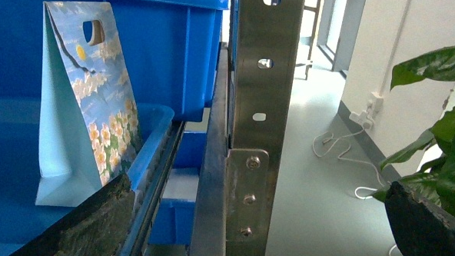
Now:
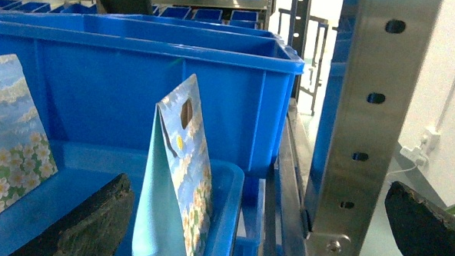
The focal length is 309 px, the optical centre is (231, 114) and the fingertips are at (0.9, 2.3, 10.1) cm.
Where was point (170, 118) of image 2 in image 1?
[65, 23]
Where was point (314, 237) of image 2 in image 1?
[234, 154]
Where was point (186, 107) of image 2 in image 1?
[93, 26]
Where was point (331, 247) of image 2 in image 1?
[251, 162]
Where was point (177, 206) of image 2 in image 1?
[81, 116]
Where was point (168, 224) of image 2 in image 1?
[79, 143]
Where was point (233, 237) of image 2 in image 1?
[154, 157]
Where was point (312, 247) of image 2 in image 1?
[233, 164]
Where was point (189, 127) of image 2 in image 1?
[99, 47]
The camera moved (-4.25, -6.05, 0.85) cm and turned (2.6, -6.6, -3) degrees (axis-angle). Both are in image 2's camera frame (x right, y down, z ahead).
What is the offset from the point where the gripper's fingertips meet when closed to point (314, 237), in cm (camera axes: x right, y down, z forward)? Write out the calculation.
In image 1: (234, 154)
Lens distortion: small
Corrected for the turn = (234, 154) rotated by (-2.6, 6.6, 3) degrees = (267, 170)
Disparity in y = 170 - 237 = -67 px
Pixels from centre = 170 - 114 = 56 px
Depth = (focal length * move down - pixels from centre * move ahead) / disparity = (309 * (-6.05) - 56 * 0.85) / (-67) = (-1869.45 - 47.6) / (-67) = -1917.05 / (-67) = 28.6 cm
Right of the camera = (x - centre x) * depth / focal length = (314 - 231) * 28.6 / 309 = 7.7 cm
Down from the camera = (y - centre y) * depth / focal length = (237 - 114) * 28.6 / 309 = 11.4 cm
From the fingertips = (right, down, depth) - fingertips = (7.7, 11.4, 28.6) - (0.9, 2.3, 10.1) = (6.8, 9.1, 18.5) cm
Between the fingers? no
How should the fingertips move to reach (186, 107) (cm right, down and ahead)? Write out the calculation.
In image 1: (93, 26)
Lens distortion: small
Corrected for the turn = (93, 26) rotated by (-2.6, 6.6, 3) degrees = (139, 39)
Disparity in y = 39 - 107 = -68 px
Pixels from centre = 39 - 114 = -75 px
Depth = (focal length * move down - pixels from centre * move ahead) / disparity = (309 * (-6.05) - (-75) * 0.85) / (-68) = (-1869.45 - (-63.75)) / (-68) = -1805.7 / (-68) = 26.6 cm
Right of the camera = (x - centre x) * depth / focal length = (186 - 231) * 26.6 / 309 = -3.9 cm
Down from the camera = (y - centre y) * depth / focal length = (107 - 114) * 26.6 / 309 = -0.6 cm
From the fingertips = (right, down, depth) - fingertips = (-3.9, -0.6, 26.6) - (0.9, 2.3, 10.1) = (-4.8, -2.9, 16.5) cm
Between the fingers? no
